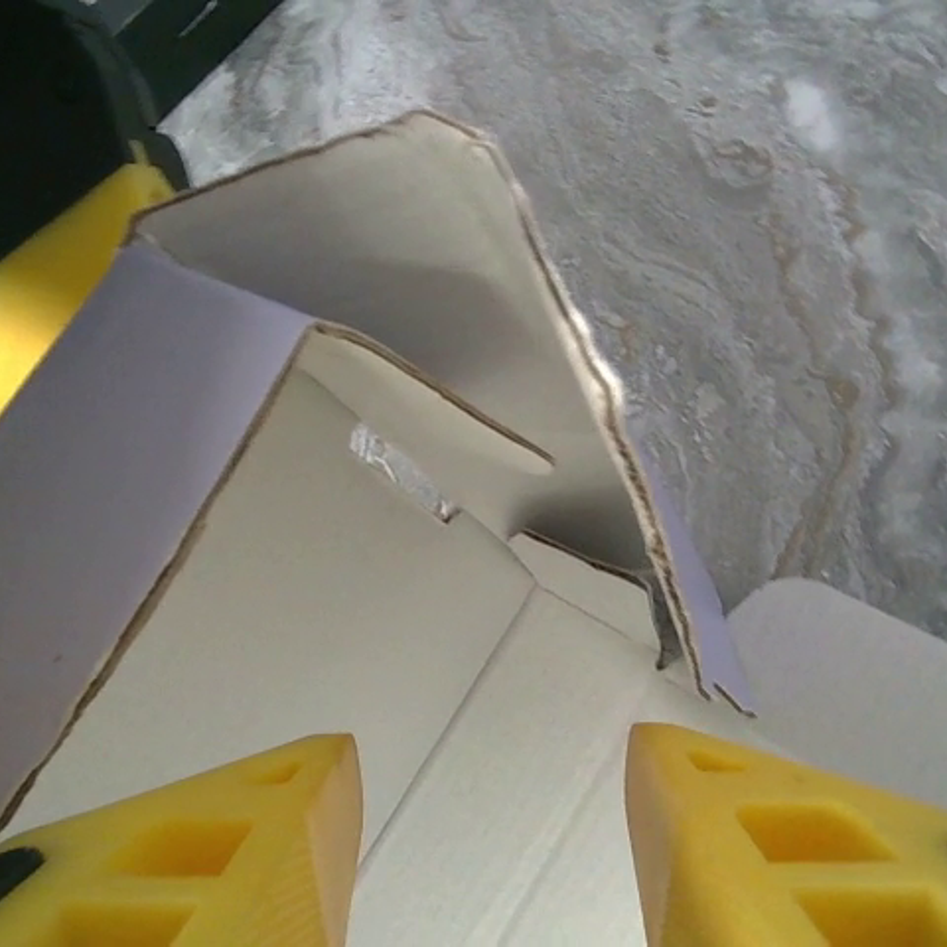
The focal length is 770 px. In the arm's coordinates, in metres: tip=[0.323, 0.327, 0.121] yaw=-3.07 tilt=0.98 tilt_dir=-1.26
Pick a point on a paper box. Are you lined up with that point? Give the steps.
Paper box: at (75, 602)
Spot straight below the gripper: (642, 821)
Gap right in the picture ≈ -0.025 m
Gap up in the picture ≈ 0.010 m
Picture right, in the arm's axes = (cos(yaw), sin(yaw)) = (cos(-3.07), sin(-3.07)) = (-0.997, -0.072)
Picture up, in the arm's axes = (-sin(yaw), cos(yaw)) = (0.072, -0.997)
Move = gap right × picture right + gap up × picture up = -0.025 × (-0.997, -0.072) + 0.010 × (0.072, -0.997) = (0.026, -0.008) m
New position = tip + move = (0.323, 0.327) + (0.026, -0.008) = (0.349, 0.319) m
Distance to move = √(0.026² + (-0.008)²) = 0.027 m
Lined up (within 0.02 m)? 0.027 ≥ 0.02, so no
